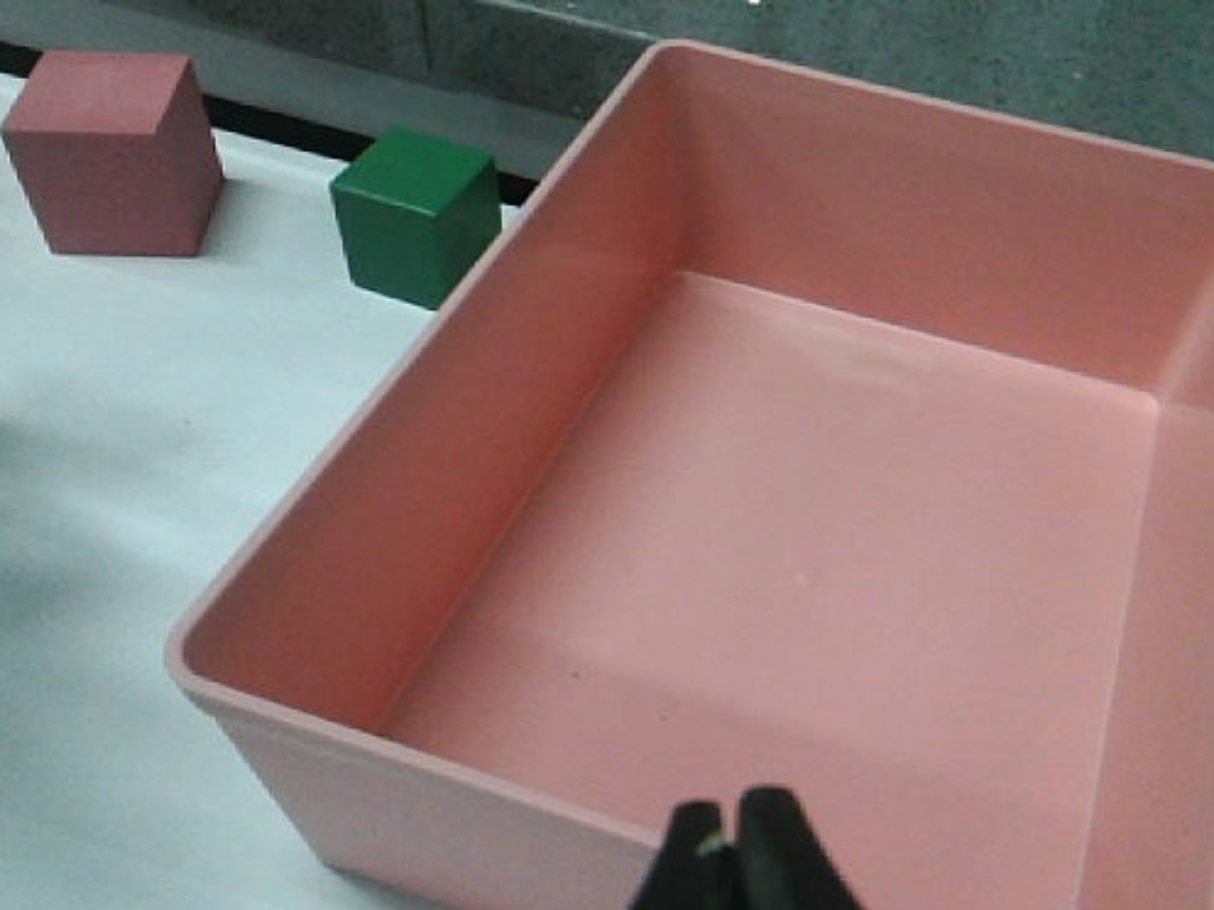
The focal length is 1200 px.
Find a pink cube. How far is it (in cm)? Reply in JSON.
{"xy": [106, 133], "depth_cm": 47.6}
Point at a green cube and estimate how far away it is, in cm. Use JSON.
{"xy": [417, 206], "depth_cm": 47.8}
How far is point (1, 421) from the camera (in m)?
0.456
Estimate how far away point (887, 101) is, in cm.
45.1
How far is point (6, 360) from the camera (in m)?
0.476
